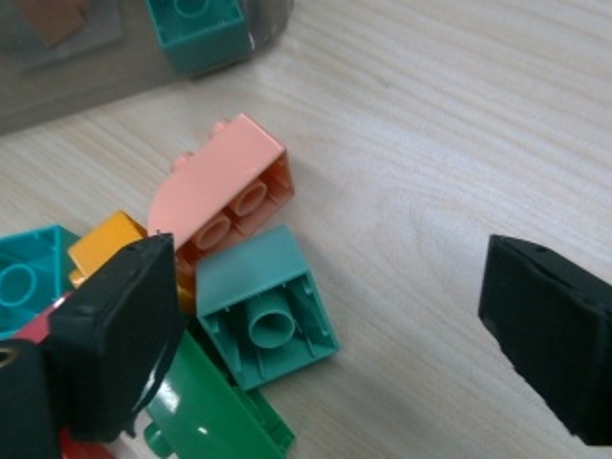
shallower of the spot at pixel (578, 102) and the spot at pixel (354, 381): spot at pixel (354, 381)
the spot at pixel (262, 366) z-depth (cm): 12.2
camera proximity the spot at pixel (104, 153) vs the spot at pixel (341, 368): spot at pixel (341, 368)
